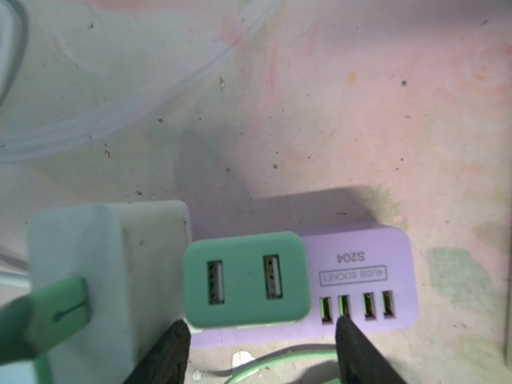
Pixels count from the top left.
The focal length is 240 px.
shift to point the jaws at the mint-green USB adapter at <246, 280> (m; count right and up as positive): [-0.005, +0.027]
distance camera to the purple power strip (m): 0.120
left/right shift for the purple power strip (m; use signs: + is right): +0.050
